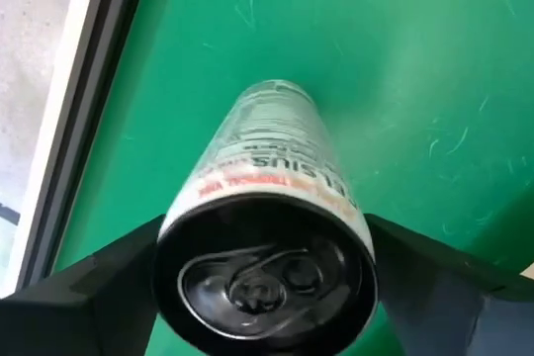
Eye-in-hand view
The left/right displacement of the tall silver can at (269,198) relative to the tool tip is 5 mm to the left.
